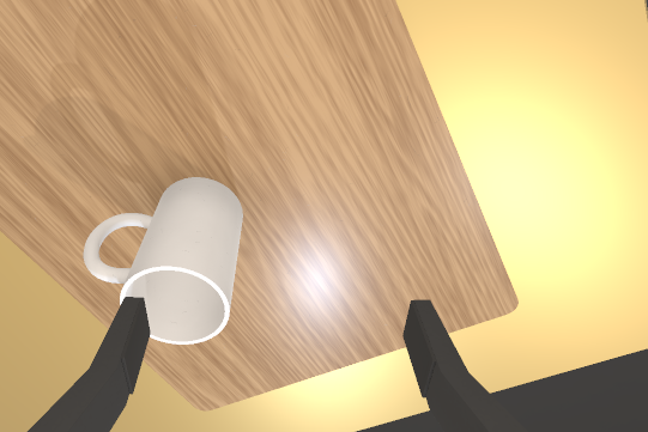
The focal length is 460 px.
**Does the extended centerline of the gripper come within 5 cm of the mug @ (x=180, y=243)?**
No

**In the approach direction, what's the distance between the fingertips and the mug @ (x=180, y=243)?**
About 13.4 cm

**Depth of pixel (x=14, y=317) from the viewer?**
About 45.3 cm

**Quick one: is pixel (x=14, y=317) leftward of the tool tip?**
Yes

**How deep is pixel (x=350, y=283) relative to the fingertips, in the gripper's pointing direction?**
About 21.5 cm

